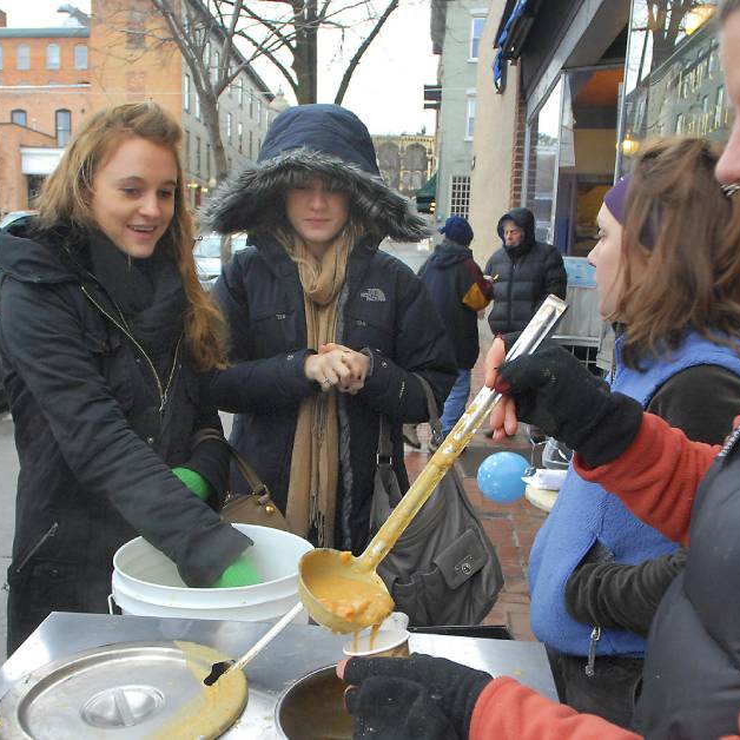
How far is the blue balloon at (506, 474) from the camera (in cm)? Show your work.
Opposite edges: (476, 472), (529, 472)
Physical size ≈ 13.7 cm
Apparent size = 529 − 476 = 53 px
Focal length ≈ 780 px
Distance from the camera = focal length × physical size / apparent size = 780 × 13.7 / 53 = 201.6 cm
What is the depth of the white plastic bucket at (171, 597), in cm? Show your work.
Opposite edges: (113, 567), (298, 576)
Physical size ≈ 33.1 cm
Apparent size = √((298 − 113)² + (576 − 567)²) = 185 px
Distance from the camera = focal length × physical size / apparent size = 780 × 33.1 / 185 = 139.6 cm
